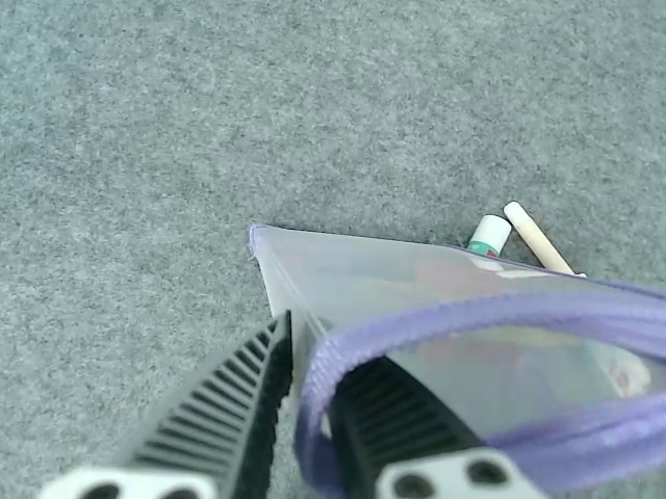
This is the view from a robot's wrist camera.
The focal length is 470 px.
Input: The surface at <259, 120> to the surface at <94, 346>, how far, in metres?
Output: 0.174 metres.
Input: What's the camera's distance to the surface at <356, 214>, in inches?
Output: 12.2 inches.
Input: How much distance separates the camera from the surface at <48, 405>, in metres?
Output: 0.265 metres.
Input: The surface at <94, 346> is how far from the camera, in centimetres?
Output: 27.4 centimetres.
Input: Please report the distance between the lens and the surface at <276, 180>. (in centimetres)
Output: 30.8 centimetres.
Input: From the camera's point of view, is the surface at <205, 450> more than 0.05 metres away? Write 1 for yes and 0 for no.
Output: 1
